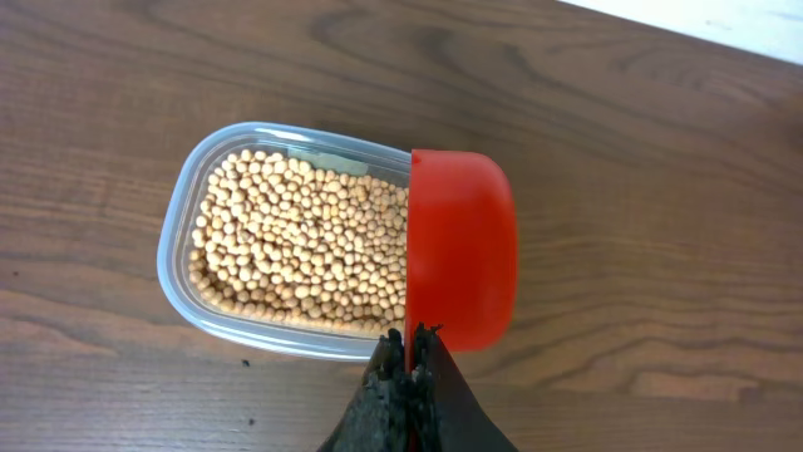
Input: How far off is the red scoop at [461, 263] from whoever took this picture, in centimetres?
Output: 10.2
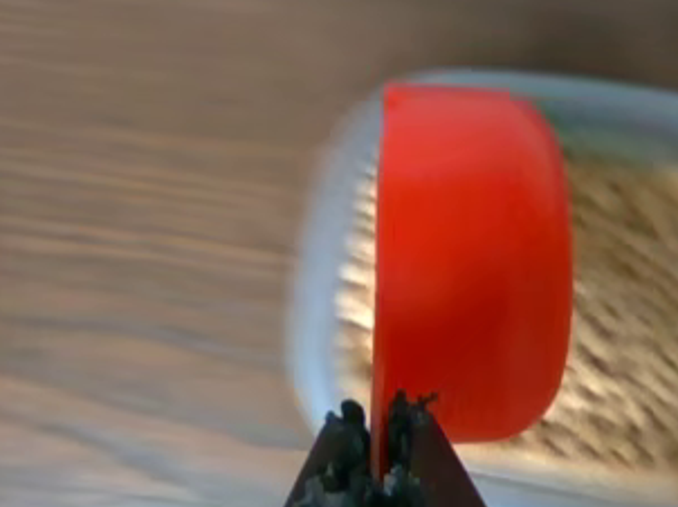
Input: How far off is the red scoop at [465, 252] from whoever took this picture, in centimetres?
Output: 10.6
